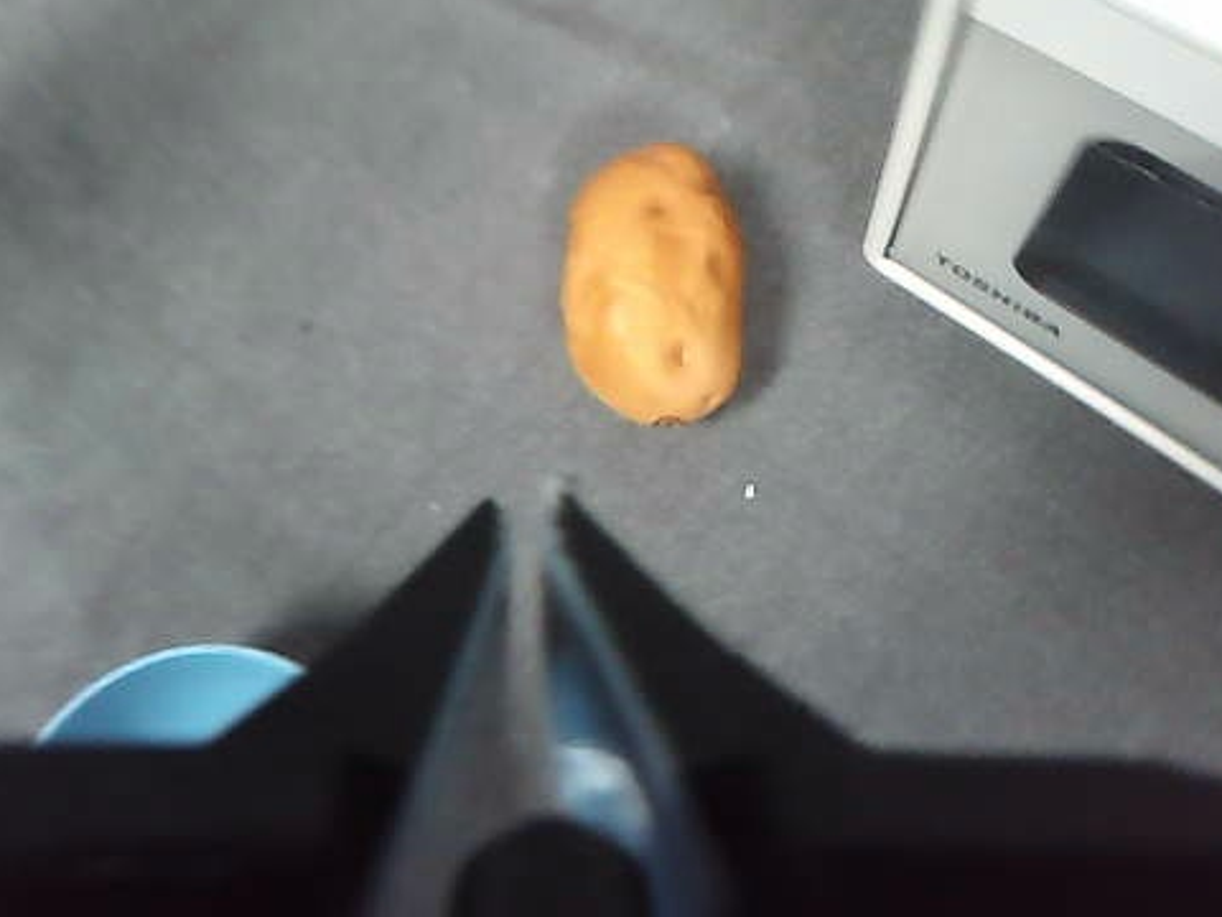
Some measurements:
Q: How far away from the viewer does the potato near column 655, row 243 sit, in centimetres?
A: 35.6 cm
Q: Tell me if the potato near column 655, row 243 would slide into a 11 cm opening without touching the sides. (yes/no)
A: Yes
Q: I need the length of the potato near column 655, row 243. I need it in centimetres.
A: 8.9 cm
